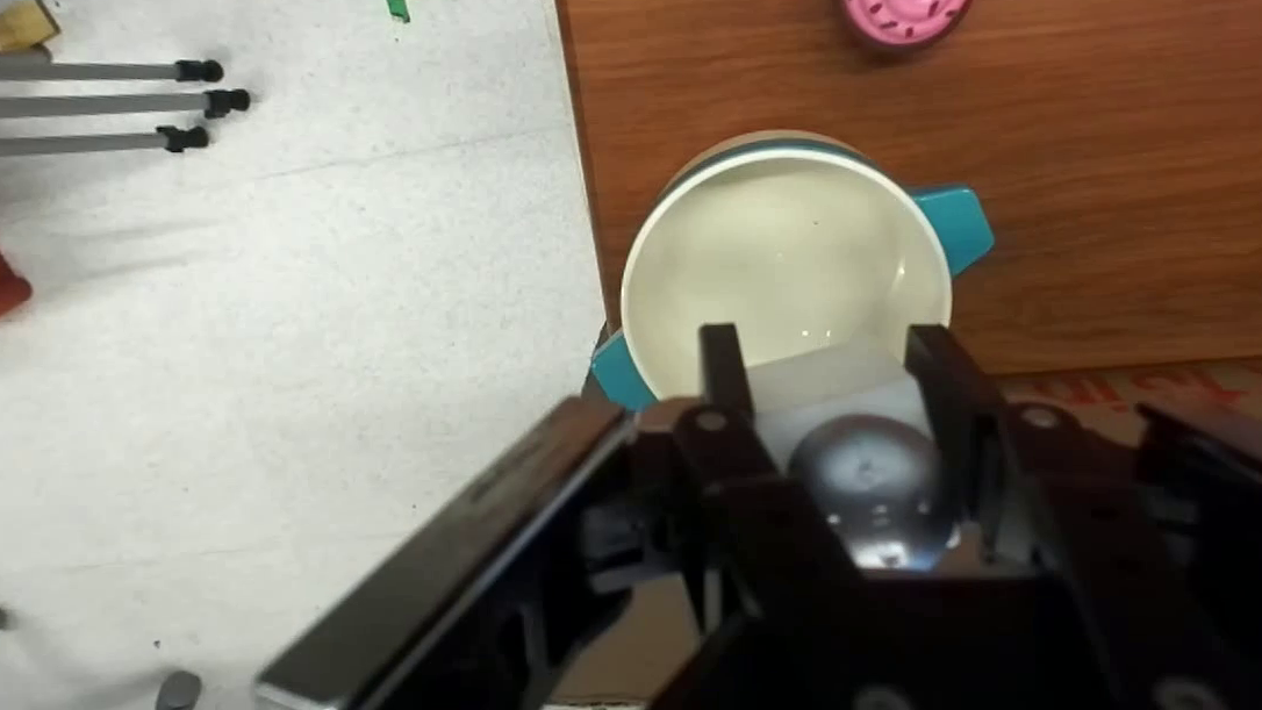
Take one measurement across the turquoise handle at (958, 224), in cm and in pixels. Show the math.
Physical size ≈ 3.0 cm
Endpoints: (939, 186), (976, 260)
Apparent size = √((976 - 939)² + (260 - 186)²) = 83 px
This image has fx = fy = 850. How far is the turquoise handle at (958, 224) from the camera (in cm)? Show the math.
Distance = focal length · physical size / apparent size = 850 · 3.0 / 83 = 30.7 cm
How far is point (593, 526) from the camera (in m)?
0.115
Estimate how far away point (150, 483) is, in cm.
133.3
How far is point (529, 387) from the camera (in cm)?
123.0
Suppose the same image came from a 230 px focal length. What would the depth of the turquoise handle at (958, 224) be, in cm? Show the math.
Distance = focal length · physical size / apparent size = 230 · 3.0 / 83 = 8.3 cm
